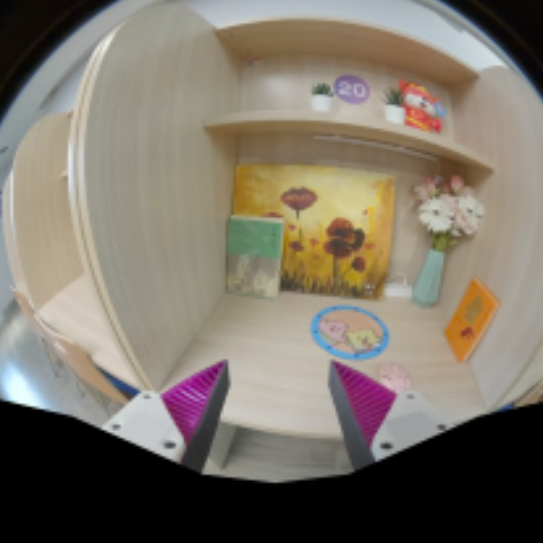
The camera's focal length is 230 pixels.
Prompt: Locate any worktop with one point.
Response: (258, 337)

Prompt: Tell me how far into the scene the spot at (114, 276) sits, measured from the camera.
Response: That's 11.3 inches.

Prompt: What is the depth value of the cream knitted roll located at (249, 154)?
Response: I'd need a view that shows the cream knitted roll, and this one doesn't.

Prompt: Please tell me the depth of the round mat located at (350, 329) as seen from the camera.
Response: 22.6 inches, roughly.

